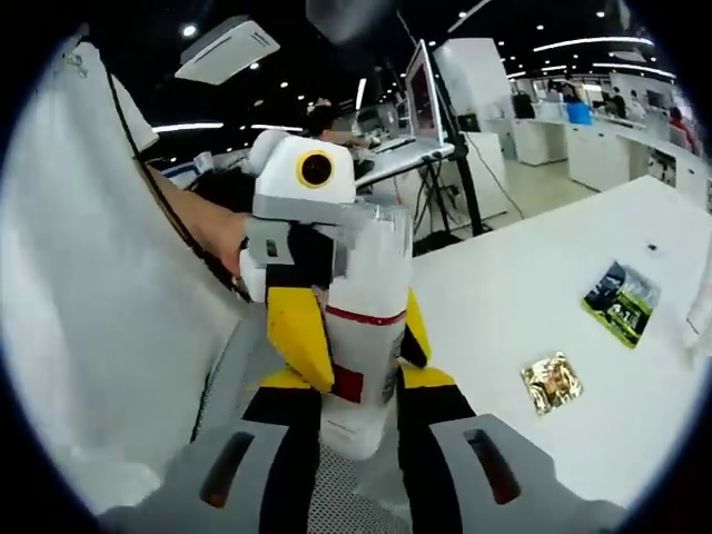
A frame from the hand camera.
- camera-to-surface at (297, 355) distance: 0.08 m.
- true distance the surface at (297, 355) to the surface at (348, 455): 0.07 m.
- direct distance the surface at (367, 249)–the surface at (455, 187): 2.21 m.
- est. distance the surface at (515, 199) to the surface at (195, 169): 5.12 m.
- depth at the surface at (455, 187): 1.97 m.
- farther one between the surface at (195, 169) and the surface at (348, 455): The surface at (195, 169).
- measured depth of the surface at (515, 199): 1.95 m.
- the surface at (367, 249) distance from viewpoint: 0.07 m.
